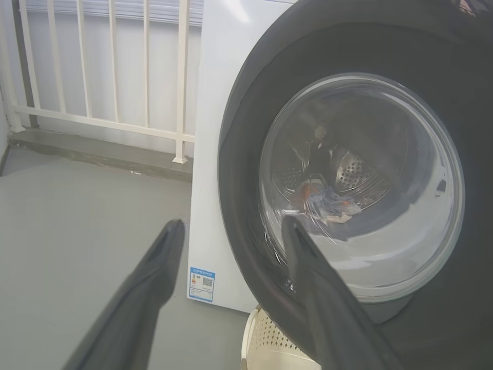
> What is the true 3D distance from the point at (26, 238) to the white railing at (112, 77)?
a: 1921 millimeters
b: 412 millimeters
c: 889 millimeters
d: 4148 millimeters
c
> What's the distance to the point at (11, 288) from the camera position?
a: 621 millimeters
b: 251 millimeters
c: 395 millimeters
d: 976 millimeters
a
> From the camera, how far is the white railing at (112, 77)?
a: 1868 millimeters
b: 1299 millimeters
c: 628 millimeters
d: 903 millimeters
b
